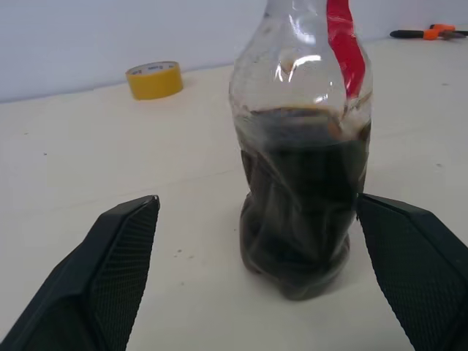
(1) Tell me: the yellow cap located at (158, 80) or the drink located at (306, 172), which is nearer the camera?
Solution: drink
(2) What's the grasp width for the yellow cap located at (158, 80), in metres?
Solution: 0.084
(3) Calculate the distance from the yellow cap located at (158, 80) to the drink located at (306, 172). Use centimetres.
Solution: 42.4
